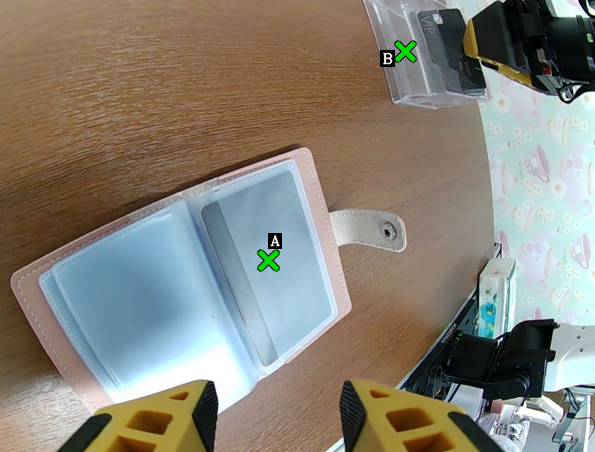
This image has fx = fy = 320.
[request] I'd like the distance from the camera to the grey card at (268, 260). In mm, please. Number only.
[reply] 150
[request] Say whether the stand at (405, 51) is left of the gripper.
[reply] no
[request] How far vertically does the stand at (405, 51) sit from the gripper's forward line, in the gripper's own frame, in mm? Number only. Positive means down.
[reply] -127
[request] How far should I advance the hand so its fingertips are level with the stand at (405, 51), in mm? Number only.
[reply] 226
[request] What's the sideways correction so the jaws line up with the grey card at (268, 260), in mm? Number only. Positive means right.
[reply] -9
